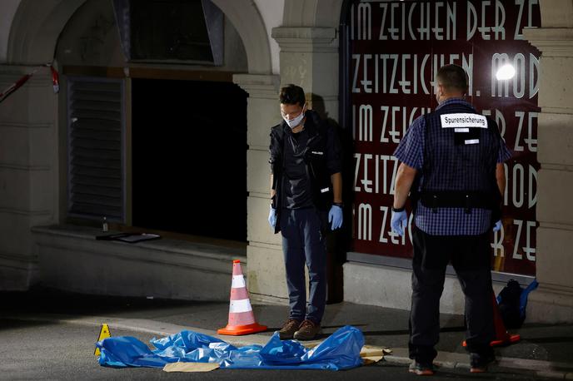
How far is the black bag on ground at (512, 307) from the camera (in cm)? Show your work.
Edges: (510, 279), (514, 329)
Real size: about 36.8 cm
Apparent size = sqrt((514 - 510)^2 + (329 - 279)^2) = 50 px
Focal length: about 2410 px
Depth = focal length * real size / apparent size = 2410 * 36.8 / 50 = 1773.8 cm
